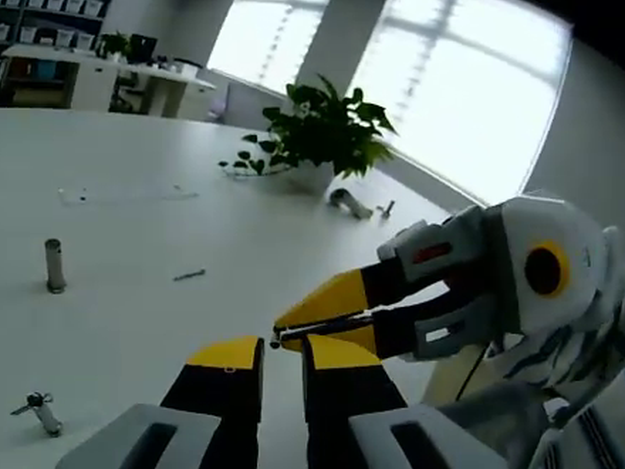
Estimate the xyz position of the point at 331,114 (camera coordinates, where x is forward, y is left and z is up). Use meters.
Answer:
(0.850, -0.063, 0.357)

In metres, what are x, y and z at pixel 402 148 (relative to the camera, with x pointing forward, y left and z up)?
(2.401, -0.779, 0.709)

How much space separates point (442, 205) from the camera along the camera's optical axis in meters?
2.240

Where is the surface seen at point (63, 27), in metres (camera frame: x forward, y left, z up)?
(2.403, 3.558, 2.942)

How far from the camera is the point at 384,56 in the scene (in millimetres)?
2318

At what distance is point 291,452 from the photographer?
0.791 ft

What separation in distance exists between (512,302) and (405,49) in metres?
2.733

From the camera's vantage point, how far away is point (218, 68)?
350.3 cm

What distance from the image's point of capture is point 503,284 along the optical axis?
0.486 feet

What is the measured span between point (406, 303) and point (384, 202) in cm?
73.2

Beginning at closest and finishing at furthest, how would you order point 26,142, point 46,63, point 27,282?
point 27,282 < point 26,142 < point 46,63

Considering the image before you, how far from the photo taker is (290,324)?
5.67 inches

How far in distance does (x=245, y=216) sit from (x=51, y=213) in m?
0.386

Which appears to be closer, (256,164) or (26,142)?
(26,142)

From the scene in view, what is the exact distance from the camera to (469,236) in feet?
0.521

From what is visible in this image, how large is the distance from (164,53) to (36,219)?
541.5 centimetres

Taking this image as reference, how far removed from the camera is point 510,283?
14.2 cm

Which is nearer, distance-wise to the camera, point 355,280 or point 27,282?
point 355,280

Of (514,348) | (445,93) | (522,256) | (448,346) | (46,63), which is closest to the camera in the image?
(522,256)

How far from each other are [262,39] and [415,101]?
209.9 cm

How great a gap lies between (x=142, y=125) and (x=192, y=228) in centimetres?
60.3

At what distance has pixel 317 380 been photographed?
0.082 metres

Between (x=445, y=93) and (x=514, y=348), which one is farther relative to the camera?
(x=445, y=93)
